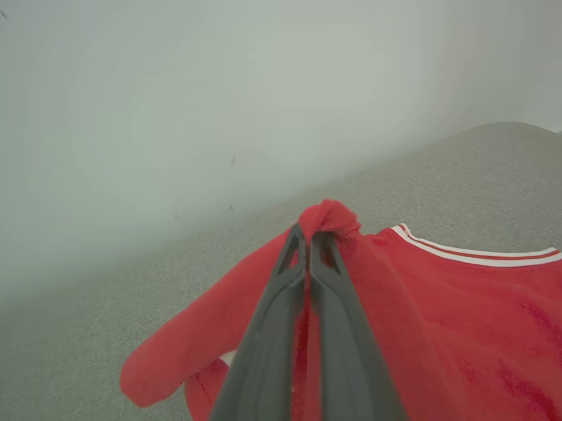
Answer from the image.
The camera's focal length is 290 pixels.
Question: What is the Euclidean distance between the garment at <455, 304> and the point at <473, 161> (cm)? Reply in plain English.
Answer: Straight-line distance, the garment at <455, 304> to the point at <473, 161>: 24.9 cm.

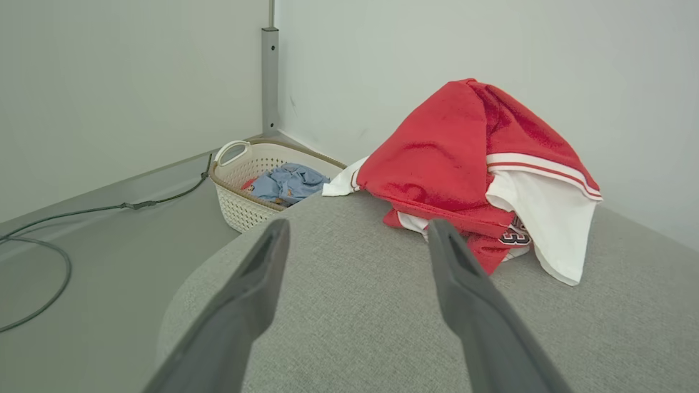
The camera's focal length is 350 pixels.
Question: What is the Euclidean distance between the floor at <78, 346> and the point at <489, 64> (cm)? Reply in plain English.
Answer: Straight-line distance, the floor at <78, 346> to the point at <489, 64>: 81.7 cm.

